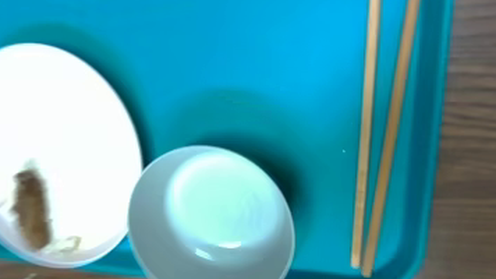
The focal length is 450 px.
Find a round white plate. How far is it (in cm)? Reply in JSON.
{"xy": [39, 115], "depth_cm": 37.9}
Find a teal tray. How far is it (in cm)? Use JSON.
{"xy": [219, 29], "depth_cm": 31.8}
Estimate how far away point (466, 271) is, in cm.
30.7
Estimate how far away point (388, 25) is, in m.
0.281
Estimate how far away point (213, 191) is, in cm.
34.2
